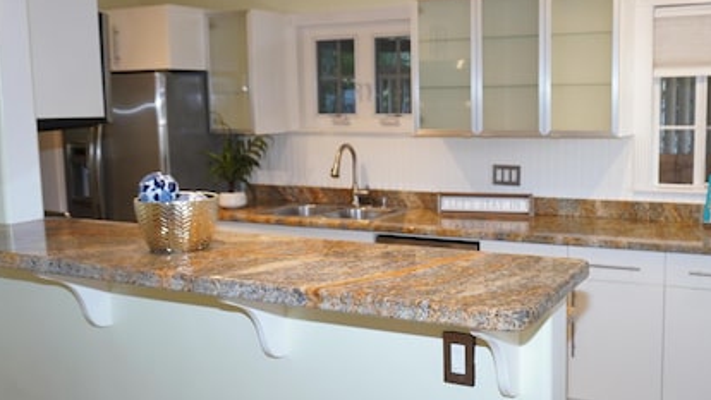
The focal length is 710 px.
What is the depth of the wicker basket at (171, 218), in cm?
185.4
